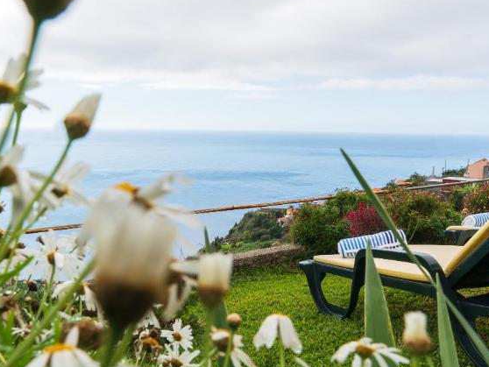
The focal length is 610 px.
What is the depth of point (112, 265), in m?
1.020
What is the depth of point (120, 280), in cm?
102.0
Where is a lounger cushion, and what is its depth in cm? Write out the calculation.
Pixel: (401, 266)
Edges: (315, 261), (462, 248)
Size in pixels = √((462 − 315)² + (261 − 248)²) = 148 px
Physical size ≈ 86.0 cm
Depth = focal length × physical size ÷ size in pixels = 610 × 86.0 ÷ 148 = 354.5 cm
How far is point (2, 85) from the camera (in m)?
1.274
